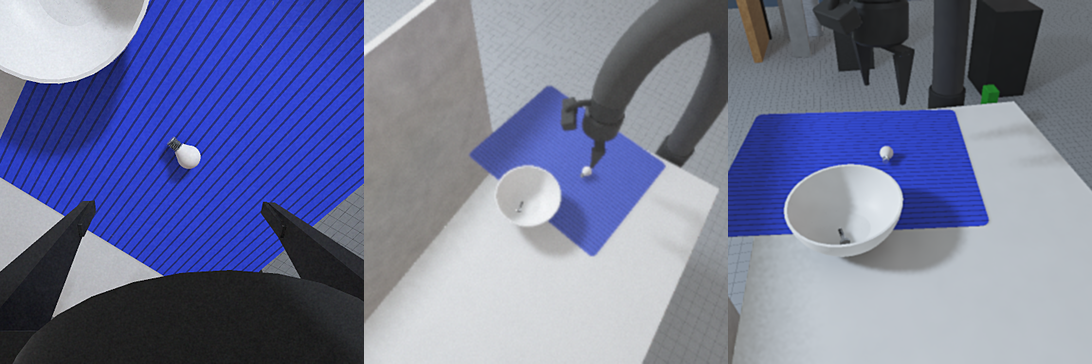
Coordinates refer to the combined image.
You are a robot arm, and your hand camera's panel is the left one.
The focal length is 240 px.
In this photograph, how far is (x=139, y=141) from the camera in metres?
0.258

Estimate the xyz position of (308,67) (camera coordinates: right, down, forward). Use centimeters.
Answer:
(11.8, -10.8, 23.7)

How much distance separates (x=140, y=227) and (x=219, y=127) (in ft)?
0.506

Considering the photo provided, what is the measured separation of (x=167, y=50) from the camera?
0.226 meters

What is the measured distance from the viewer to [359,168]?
278 mm

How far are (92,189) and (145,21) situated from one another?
7.18 inches

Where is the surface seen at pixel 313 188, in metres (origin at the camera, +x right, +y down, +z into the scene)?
(0.148, 0.007, 0.286)

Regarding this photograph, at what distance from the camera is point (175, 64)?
0.757 feet

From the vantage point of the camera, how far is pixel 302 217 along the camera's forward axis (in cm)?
30.0

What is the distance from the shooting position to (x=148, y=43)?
0.732 ft

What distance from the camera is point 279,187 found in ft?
0.932

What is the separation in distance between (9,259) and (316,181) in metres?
0.409

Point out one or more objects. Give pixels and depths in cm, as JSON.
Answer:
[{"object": "bulb", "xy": [185, 153], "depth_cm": 24.3}]

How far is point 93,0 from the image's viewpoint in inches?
8.07
